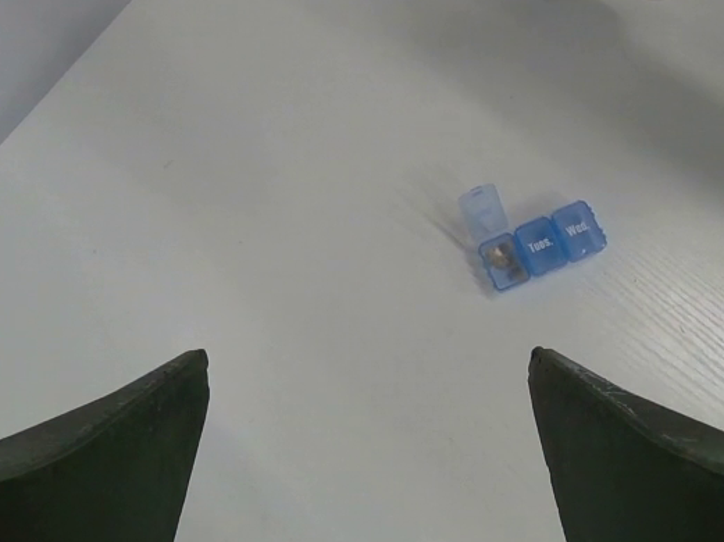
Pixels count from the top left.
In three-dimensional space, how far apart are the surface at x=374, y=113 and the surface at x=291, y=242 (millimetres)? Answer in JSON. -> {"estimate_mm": 133}
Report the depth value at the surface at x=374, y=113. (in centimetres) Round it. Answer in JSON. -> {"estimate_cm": 48}
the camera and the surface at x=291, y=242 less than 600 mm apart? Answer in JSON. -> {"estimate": true}
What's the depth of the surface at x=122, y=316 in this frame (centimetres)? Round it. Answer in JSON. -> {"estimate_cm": 49}
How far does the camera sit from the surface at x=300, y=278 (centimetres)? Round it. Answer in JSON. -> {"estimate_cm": 46}
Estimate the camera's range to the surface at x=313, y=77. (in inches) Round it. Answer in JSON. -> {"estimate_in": 20}
